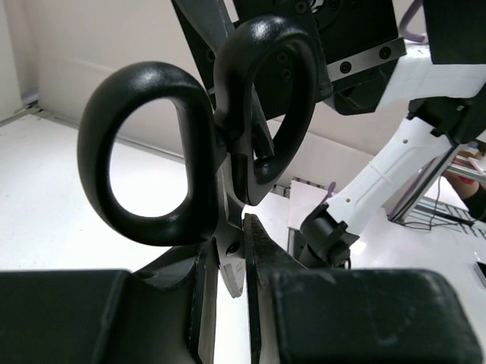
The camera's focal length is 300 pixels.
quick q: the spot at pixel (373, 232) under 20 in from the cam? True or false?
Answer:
false
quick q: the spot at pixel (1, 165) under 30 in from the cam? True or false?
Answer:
true
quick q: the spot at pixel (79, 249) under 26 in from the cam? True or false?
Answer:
true
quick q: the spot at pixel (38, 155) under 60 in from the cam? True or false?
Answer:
true
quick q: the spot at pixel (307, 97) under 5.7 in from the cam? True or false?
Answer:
true
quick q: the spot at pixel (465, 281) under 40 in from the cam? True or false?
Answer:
true
